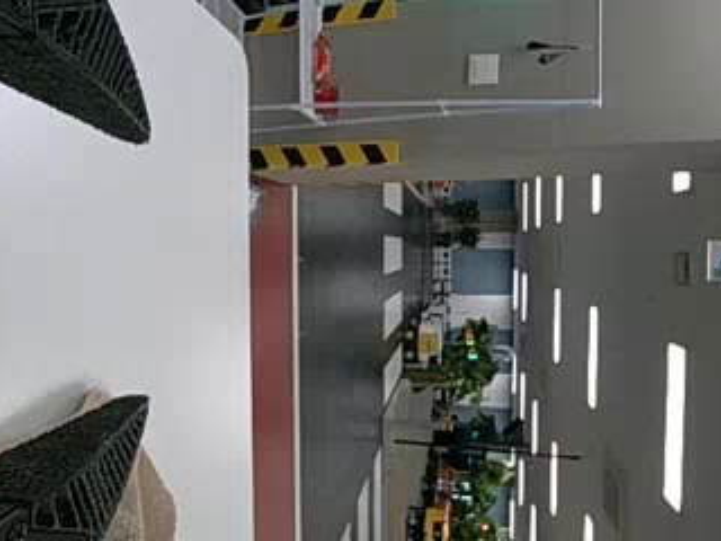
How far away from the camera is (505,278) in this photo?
1126.8 centimetres

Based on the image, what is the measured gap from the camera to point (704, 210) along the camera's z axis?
11.220ft

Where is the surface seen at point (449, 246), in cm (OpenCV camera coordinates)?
(214.1, -57.5, 1192.9)

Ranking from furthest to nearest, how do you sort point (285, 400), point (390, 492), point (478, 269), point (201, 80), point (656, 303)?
point (478, 269), point (390, 492), point (656, 303), point (285, 400), point (201, 80)

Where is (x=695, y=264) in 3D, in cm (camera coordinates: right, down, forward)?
(239.8, -4.1, 355.4)

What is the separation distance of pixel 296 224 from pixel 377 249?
123.82 inches

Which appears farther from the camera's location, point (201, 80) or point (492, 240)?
point (492, 240)

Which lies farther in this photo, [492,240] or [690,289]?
[492,240]

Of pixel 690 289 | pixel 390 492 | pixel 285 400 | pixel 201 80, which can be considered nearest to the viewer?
pixel 201 80

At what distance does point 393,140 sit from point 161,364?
6.055ft

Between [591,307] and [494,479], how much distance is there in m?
6.447

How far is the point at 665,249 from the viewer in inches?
159.51

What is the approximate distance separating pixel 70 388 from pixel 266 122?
6.761 ft

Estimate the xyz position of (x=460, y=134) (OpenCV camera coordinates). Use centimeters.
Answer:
(42.8, -58.6, 210.5)

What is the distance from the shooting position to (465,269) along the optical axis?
11.612 m

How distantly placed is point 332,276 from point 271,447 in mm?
1664

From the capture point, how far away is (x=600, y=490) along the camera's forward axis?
561.9 cm

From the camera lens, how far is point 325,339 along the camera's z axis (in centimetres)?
396.3

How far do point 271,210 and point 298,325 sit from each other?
887mm

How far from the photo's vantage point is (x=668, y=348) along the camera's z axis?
3977 mm

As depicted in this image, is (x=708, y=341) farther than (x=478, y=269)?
No

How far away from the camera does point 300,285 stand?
3.351m

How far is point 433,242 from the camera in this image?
12.775 meters
